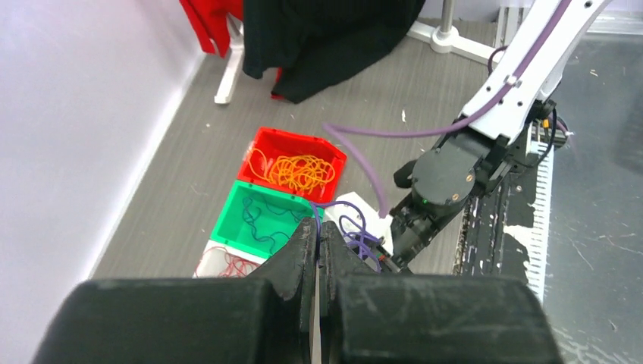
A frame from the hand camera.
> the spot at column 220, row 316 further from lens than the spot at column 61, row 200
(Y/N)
N.
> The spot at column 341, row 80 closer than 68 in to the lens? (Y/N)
Y.
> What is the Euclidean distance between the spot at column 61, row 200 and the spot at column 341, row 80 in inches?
Roughly 24.7 in.
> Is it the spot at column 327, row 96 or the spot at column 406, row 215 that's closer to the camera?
The spot at column 406, row 215.
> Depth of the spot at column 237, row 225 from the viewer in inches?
Roughly 25.7 in.
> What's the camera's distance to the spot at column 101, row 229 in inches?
Roughly 28.3 in.
